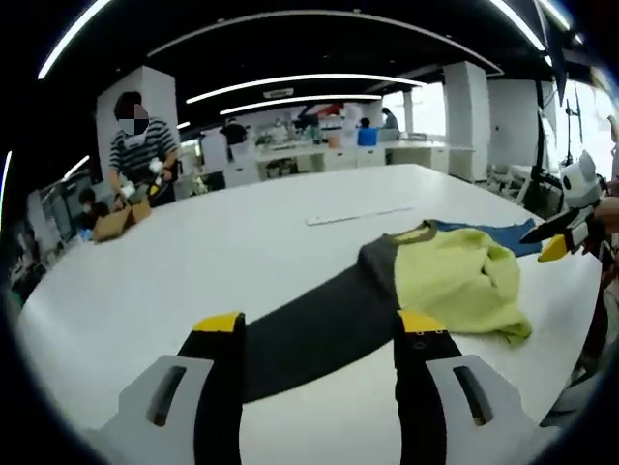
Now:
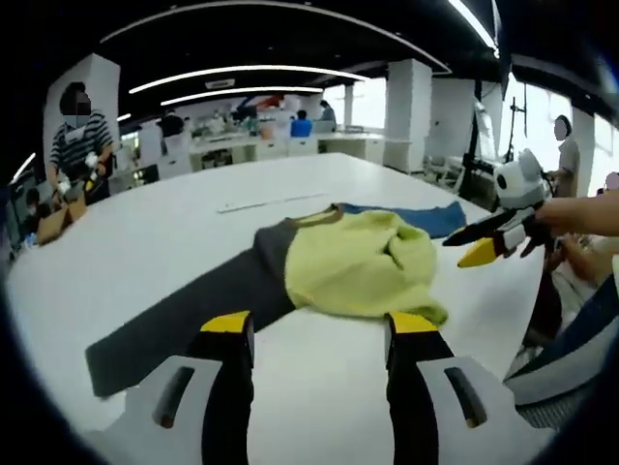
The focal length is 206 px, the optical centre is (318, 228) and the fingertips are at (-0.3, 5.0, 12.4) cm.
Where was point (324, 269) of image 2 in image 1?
[436, 288]
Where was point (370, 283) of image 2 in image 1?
[474, 301]
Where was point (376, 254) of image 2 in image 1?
[477, 273]
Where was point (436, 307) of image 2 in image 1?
[525, 322]
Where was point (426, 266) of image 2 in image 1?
[513, 284]
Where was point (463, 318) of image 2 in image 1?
[543, 332]
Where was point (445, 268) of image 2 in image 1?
[526, 286]
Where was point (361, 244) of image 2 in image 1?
[461, 264]
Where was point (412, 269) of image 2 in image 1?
[503, 287]
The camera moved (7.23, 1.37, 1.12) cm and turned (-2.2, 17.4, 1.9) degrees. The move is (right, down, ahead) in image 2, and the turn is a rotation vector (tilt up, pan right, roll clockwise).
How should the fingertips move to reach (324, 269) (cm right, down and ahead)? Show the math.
Match in image 1: (436, 288)
Lens distortion: too large to triangulate
Depth ≈ 26.0 cm
Right of the camera = (x - centre x) · depth / focal length = (324 - 318) · 26.0 / 206 = 0.8 cm
Down from the camera = (y - centre y) · depth / focal length = (269 - 228) · 26.0 / 206 = 5.2 cm
Offset = (right, down, depth) - fingertips = (0.8, 5.2, 26.0) - (-0.3, 5.0, 12.4) = (1.1, 0.2, 13.6) cm
Between the fingers? no
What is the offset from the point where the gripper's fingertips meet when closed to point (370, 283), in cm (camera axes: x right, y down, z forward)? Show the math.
Match in image 1: (474, 301)
Lens distortion: too large to triangulate
Depth ≈ 23.2 cm
Right of the camera ≈ 6.2 cm
Down from the camera ≈ 6.5 cm
Offset = (right, down, depth) - fingertips = (6.2, 6.5, 23.2) - (-0.3, 5.0, 12.4) = (6.5, 1.5, 10.8) cm
Between the fingers? no
